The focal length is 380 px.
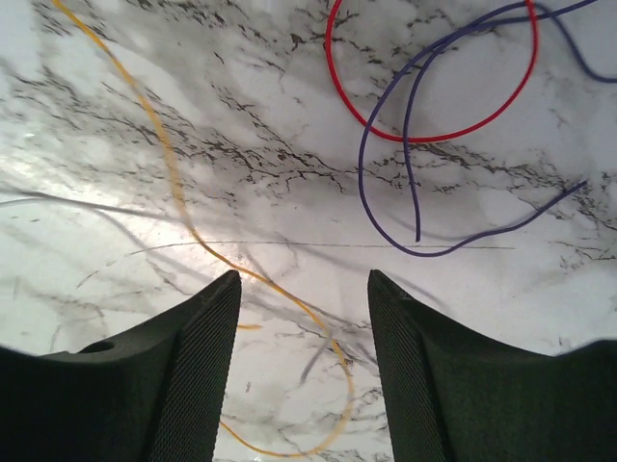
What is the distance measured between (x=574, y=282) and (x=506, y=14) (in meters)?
0.14

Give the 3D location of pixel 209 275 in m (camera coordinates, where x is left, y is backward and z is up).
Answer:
(0.048, -0.181, -0.020)

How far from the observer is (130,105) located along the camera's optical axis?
144 mm

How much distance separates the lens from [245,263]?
179 mm

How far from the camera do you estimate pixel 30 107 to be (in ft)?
0.46

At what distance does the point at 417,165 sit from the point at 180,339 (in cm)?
12.5

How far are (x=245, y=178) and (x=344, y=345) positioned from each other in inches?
4.21

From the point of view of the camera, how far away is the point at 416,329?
0.09 metres

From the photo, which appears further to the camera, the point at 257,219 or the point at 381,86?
the point at 257,219

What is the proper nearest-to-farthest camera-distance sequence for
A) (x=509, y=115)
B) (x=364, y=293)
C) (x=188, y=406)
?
1. (x=188, y=406)
2. (x=509, y=115)
3. (x=364, y=293)

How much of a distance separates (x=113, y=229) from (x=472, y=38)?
0.552ft

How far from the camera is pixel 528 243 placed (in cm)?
18.9

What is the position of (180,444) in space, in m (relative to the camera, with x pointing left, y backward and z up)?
(0.028, -0.082, -0.046)

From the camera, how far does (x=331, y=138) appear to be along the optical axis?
6.19 inches

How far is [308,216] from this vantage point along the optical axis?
6.76 inches

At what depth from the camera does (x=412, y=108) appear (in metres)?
0.15

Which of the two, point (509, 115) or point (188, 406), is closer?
point (188, 406)

